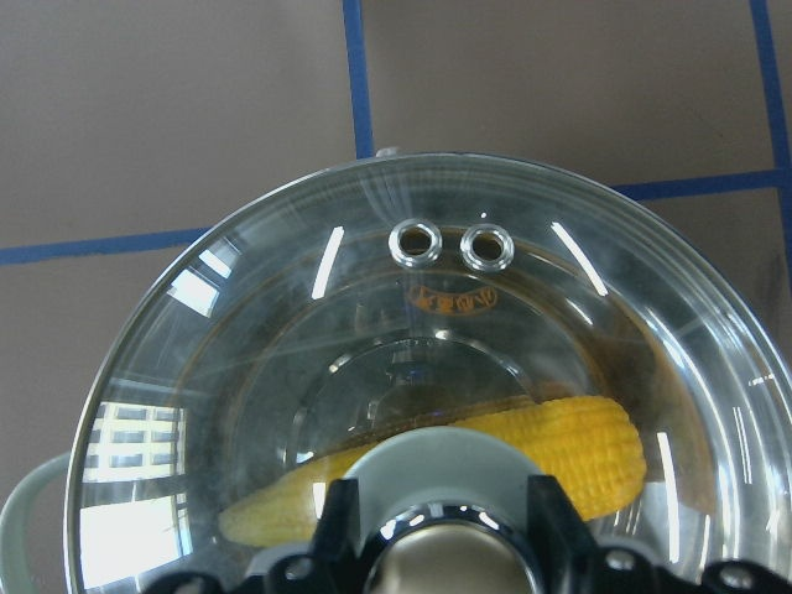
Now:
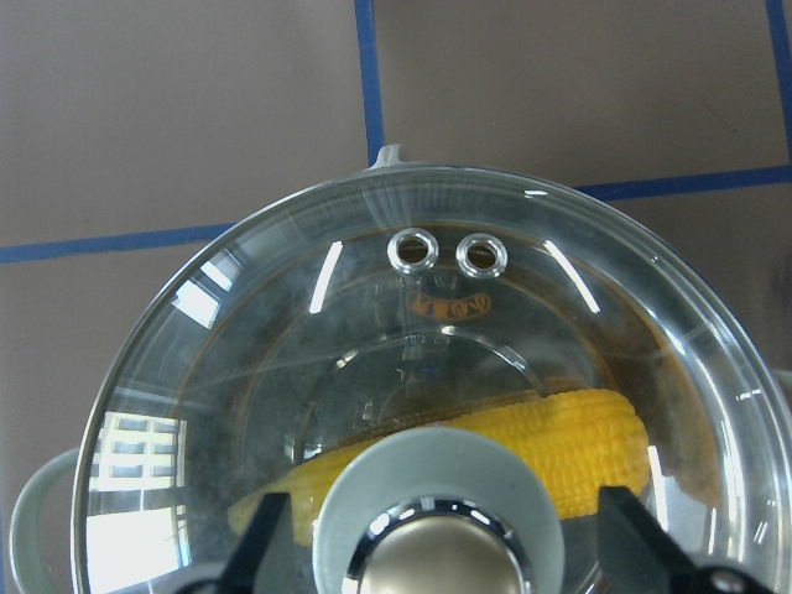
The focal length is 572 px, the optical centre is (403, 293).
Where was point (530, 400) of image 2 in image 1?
[524, 406]
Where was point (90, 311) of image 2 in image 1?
[74, 316]
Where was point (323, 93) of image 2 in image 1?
[312, 95]
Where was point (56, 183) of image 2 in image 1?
[38, 185]
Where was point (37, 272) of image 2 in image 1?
[19, 276]
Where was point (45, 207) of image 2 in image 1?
[26, 209]
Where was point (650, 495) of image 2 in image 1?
[642, 502]
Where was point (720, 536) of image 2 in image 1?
[714, 542]
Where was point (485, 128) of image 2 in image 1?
[475, 131]
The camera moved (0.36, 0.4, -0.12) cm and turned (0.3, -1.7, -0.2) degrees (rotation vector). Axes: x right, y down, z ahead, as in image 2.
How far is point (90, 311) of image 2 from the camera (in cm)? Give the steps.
Match in image 1: (74, 316)
Lens distortion: small
Without the rotation = (74, 316) rotated by (-0.3, 1.7, 0.2) degrees = (96, 317)
Parallax in x = 96 − 90 = 6 px, too small to triangulate
Depth by eye ≈ 33.4 cm
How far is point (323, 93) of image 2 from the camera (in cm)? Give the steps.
Match in image 1: (312, 95)
Lens distortion: small
Without the rotation = (312, 95) rotated by (-0.3, 1.7, 0.2) degrees = (330, 99)
Parallax in x = 330 − 323 = 7 px, too small to triangulate
Depth by eye ≈ 33.6 cm
